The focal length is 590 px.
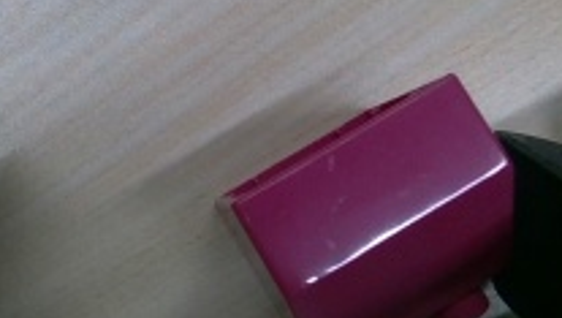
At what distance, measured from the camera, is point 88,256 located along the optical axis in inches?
3.82

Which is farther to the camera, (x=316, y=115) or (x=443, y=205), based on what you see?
(x=316, y=115)

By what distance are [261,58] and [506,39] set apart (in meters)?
0.043

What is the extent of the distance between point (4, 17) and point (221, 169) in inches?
1.85

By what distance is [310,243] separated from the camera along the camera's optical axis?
0.262ft

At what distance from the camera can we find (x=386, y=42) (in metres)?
0.107

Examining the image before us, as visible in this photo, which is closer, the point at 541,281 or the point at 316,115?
the point at 541,281

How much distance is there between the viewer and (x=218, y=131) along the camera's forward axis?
0.102 m

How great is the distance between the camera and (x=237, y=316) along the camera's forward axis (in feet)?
0.329

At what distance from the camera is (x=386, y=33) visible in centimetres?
10.7

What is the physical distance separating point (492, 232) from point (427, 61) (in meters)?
0.038

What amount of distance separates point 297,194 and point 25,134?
0.167ft

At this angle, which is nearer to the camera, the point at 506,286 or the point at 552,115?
the point at 506,286

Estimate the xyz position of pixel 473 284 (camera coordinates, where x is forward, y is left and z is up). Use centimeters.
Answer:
(8.5, -2.5, -1.6)

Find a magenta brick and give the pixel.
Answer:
(373,240)

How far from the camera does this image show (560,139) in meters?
0.111

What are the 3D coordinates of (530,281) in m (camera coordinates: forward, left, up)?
(0.084, -0.032, -0.016)

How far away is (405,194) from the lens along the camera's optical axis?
0.273 ft
